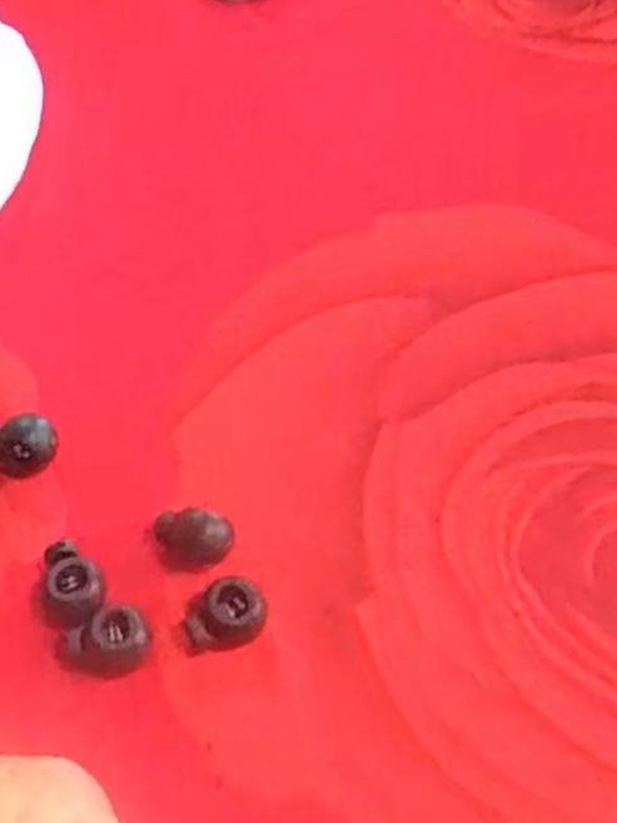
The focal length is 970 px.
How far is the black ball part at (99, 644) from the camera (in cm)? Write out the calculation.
Edge pixels: (60, 641), (152, 641)
Actual size ≈ 2.1 cm
Size in pixels = 152 - 60 = 92 px
Distance = focal length × actual size / size in pixels = 970 × 2.1 / 92 = 22.1 cm
